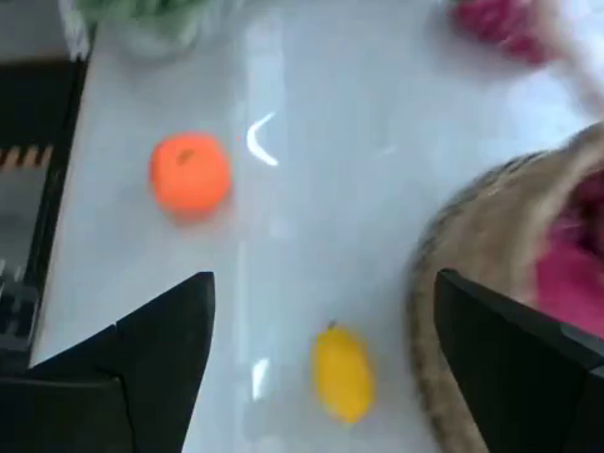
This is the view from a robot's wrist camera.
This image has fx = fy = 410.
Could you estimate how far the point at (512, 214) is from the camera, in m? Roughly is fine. 0.20 metres
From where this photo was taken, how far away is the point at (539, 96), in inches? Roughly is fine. 17 inches
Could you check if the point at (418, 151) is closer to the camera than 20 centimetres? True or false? false
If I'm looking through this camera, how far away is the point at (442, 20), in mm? 482 millimetres
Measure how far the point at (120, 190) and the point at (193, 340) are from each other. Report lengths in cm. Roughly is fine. 36 centimetres
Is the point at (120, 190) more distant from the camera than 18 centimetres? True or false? true
